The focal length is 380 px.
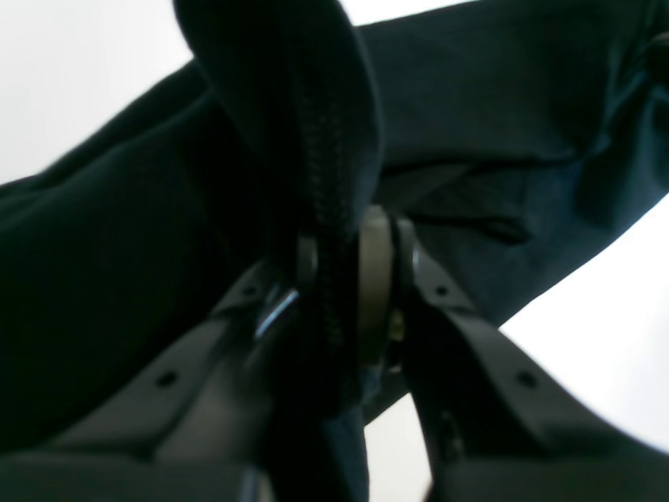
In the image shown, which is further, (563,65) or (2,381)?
(563,65)

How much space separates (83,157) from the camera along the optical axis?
185 millimetres

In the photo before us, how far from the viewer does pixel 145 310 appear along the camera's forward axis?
0.163 meters

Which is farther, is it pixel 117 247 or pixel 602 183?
pixel 602 183

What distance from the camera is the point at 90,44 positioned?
0.647ft

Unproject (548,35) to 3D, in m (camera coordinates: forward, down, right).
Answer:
(0.233, -0.136, 0.135)

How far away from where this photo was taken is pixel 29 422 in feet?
0.509

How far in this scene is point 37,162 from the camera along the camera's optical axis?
18.5 cm

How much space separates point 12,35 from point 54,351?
15.7 cm

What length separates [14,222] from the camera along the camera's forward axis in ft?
0.523

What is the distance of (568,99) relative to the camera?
0.231 meters

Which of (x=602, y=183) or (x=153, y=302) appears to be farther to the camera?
(x=602, y=183)

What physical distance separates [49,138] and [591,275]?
33.7 cm

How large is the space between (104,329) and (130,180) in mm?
64

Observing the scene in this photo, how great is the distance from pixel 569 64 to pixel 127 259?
0.274 m

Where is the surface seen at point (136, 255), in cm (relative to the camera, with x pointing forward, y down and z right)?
(16.6, 0.2, -8.5)

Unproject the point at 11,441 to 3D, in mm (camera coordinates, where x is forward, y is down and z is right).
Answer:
(154, 76, -128)

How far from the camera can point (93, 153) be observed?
0.612ft

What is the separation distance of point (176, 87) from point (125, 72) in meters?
0.027

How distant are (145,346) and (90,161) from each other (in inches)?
3.68

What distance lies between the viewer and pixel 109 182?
167 mm
